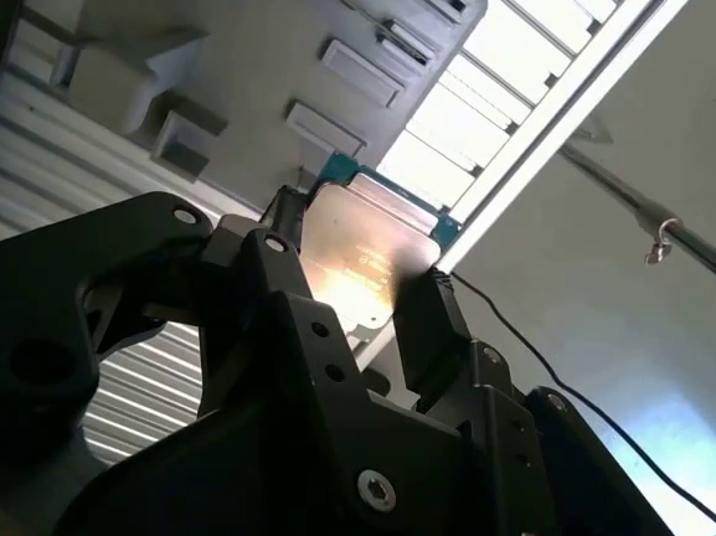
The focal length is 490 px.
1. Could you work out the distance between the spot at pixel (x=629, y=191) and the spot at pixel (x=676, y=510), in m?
2.15 metres
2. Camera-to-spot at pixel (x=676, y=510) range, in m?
2.09 metres
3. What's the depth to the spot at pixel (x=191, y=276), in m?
0.10 metres
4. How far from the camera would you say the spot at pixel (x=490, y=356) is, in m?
0.12 metres
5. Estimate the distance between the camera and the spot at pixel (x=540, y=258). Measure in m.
1.41 metres
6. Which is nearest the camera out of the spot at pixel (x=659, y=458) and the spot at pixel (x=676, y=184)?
the spot at pixel (x=676, y=184)
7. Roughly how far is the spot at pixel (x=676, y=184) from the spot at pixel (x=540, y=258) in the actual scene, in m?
0.39 metres
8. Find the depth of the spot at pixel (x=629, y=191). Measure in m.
0.57 metres
